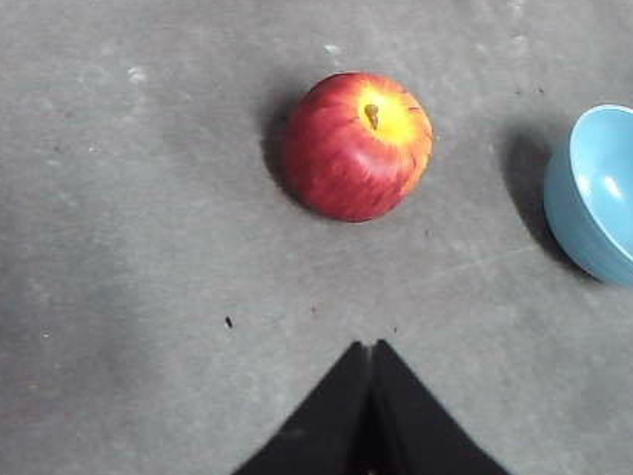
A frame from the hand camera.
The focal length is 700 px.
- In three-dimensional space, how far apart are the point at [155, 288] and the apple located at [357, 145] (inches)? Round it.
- 4in
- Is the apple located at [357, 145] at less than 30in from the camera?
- Yes
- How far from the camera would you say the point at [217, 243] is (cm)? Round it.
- 34cm
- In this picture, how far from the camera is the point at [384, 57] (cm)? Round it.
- 45cm
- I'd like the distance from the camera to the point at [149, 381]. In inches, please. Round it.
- 12in
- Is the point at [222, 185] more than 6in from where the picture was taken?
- Yes
